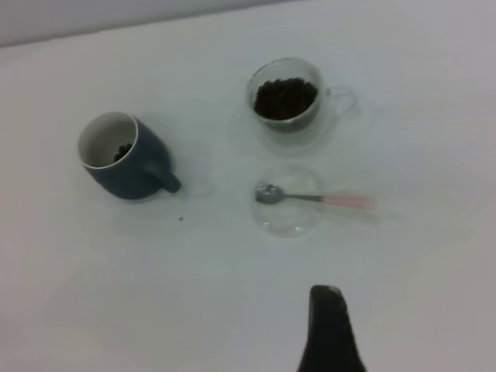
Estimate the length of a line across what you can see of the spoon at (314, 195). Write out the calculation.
Actual span ≈ 13.3 cm
Opposite edges: (256, 193), (373, 199)
Span in pixels = √((373 - 256)² + (199 - 193)²) = 117 px
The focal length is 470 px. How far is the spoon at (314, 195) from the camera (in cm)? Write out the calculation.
Distance = focal length × actual span / span in pixels = 470 × 13.3 / 117 = 53.4 cm
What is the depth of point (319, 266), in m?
0.502
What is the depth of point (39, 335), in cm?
56.0
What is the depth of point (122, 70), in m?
0.702
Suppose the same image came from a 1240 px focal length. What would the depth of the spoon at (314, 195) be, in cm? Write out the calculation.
Distance = focal length × actual span / span in pixels = 1240 × 13.3 / 117 = 141.0 cm
